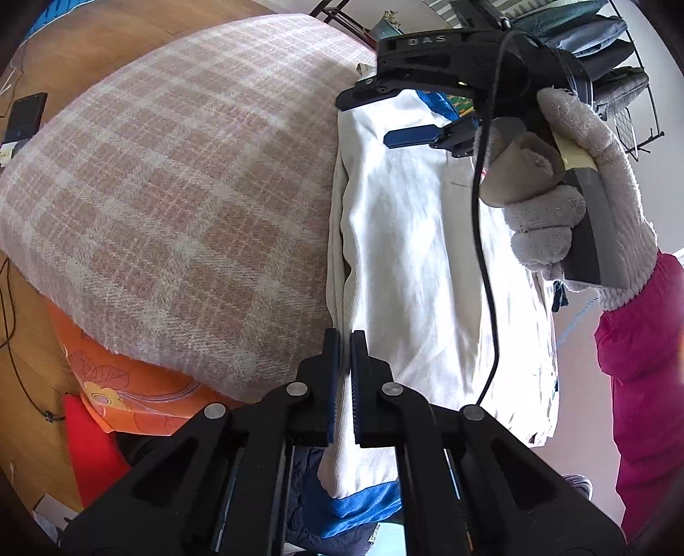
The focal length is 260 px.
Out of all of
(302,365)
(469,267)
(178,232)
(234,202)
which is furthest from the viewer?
(469,267)

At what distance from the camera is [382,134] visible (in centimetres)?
24.2

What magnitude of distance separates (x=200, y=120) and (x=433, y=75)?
156mm

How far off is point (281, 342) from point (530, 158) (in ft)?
0.533

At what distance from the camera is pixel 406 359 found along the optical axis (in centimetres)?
16.3

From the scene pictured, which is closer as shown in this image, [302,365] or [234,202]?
[302,365]

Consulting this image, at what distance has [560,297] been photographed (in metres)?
0.668

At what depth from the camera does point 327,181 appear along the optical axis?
0.186 meters

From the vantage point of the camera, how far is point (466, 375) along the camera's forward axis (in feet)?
0.622

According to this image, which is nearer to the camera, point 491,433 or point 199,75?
point 491,433

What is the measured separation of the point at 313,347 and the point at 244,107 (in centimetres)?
18.0

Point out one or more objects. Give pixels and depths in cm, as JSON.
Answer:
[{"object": "checked blanket", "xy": [171, 192], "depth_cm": 11.7}, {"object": "white garment", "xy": [428, 256], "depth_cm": 20.6}]

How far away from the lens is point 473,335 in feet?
0.683

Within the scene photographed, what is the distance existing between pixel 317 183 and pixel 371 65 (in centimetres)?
38.4

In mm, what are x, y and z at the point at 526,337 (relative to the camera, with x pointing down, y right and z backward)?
(104, 286, -327)

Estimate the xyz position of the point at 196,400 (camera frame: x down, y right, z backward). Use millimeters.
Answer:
(61, -69, -98)

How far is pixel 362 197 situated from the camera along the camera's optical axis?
0.603ft

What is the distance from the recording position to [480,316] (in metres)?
0.222
